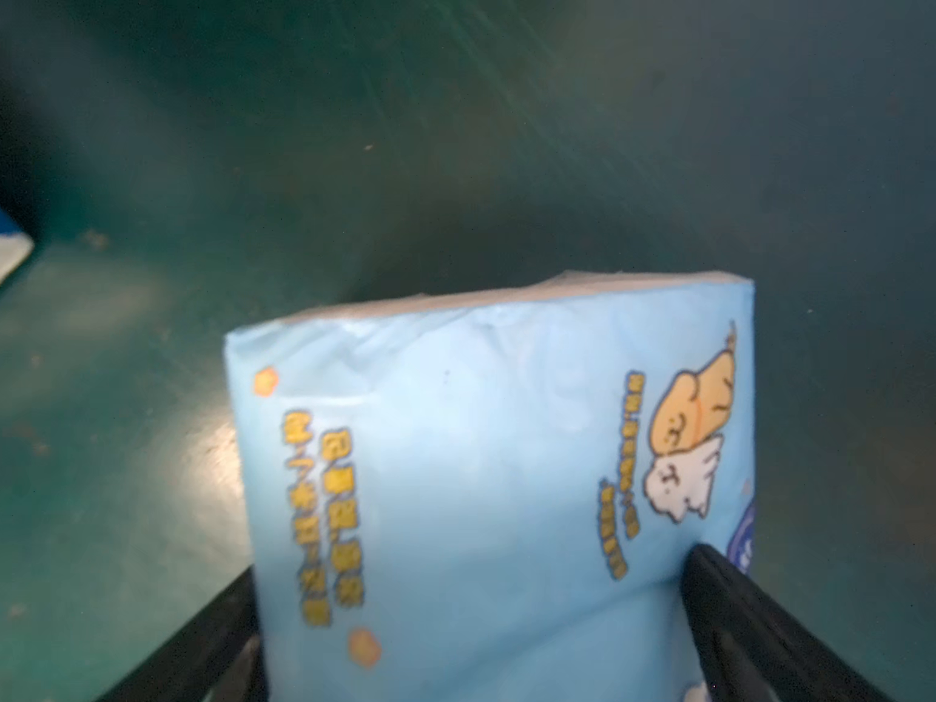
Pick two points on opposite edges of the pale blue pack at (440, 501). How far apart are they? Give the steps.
True size ≈ 9.8 cm
Endpoints: (247, 503), (751, 500)
Apparent size = √((751 - 247)² + (503 - 500)²) = 504 px
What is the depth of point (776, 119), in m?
0.124
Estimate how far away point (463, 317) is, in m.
0.065
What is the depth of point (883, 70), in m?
0.124
